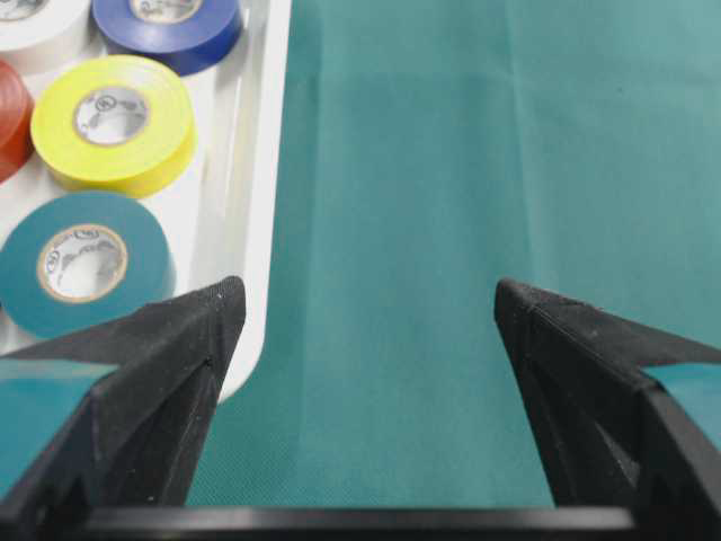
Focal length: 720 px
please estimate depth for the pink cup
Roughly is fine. Not in the image
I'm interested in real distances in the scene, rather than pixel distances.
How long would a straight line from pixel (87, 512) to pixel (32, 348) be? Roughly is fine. 0.03 m
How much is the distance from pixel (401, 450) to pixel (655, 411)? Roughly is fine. 0.21 m
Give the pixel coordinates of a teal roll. (83, 258)
